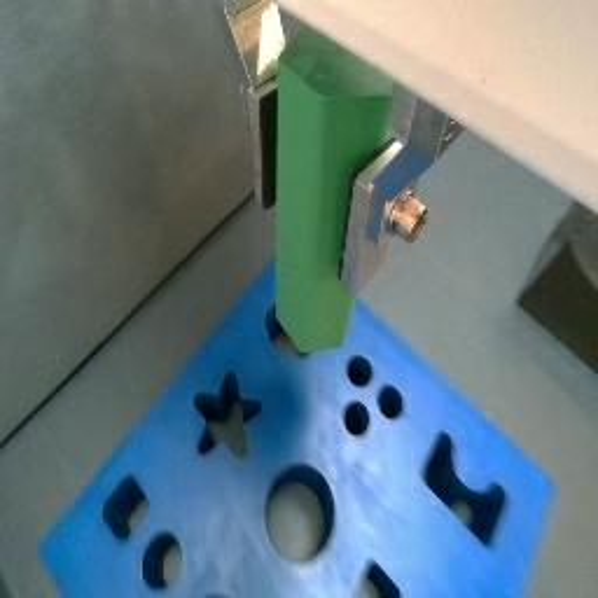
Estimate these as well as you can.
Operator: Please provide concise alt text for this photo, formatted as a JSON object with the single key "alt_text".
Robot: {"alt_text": "A robotic gripper holds a green prism above a blue board with cut-outs of various shapes."}
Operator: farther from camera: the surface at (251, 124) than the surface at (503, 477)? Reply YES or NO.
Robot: NO
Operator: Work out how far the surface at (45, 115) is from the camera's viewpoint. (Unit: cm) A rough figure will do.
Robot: 27
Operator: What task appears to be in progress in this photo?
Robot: Inserting a shaped peg into a matching hole
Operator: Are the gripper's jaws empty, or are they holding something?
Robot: Holding something
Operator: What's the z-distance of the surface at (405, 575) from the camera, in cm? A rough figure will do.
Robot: 21
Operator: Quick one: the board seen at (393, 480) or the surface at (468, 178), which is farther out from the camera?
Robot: surface at (468, 178)
